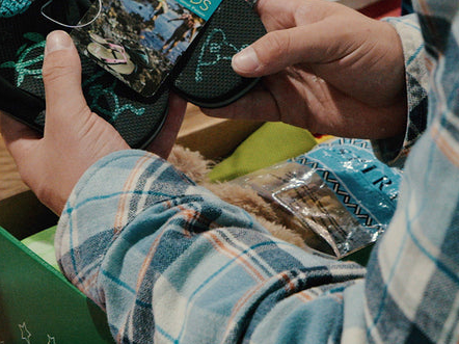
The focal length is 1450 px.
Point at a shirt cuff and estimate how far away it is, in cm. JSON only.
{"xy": [110, 210], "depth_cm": 71.2}
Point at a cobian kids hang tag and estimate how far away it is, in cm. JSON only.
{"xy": [145, 19], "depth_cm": 90.7}
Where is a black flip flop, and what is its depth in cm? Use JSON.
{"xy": [0, 30], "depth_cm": 91.2}
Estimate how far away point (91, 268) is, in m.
0.71
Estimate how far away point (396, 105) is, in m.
0.90
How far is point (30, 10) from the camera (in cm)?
92.1
